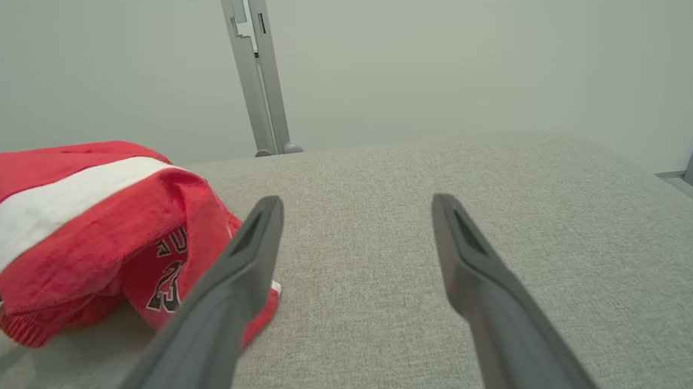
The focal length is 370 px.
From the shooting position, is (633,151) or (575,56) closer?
(575,56)

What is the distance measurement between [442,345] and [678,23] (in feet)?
2.715

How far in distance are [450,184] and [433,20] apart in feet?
1.344

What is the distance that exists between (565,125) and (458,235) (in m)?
0.796

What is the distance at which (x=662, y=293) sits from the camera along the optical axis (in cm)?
23.6

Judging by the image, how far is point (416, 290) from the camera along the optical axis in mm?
250

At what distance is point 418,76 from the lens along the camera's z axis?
68.0cm

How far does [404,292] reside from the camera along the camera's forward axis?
0.817 feet

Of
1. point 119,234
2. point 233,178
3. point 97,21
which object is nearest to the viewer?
point 119,234

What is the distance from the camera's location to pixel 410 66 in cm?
67.1

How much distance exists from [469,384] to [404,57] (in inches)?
22.88

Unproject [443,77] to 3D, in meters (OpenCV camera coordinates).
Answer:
(0.179, -0.217, 0.684)

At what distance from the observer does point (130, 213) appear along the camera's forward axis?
0.181 metres

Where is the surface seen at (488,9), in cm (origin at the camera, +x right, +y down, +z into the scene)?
(24.7, -32.4, 63.5)

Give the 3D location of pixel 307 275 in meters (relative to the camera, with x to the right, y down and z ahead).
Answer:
(-0.027, 0.057, 0.265)

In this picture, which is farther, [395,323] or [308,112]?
[308,112]

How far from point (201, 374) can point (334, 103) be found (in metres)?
0.660

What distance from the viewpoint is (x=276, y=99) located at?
0.676 meters

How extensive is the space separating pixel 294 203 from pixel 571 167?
0.276 meters

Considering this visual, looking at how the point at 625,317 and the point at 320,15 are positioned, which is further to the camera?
the point at 320,15

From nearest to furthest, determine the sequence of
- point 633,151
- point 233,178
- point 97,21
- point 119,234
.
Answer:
1. point 119,234
2. point 233,178
3. point 97,21
4. point 633,151

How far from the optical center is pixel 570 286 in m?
0.245

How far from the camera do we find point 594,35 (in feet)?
2.194
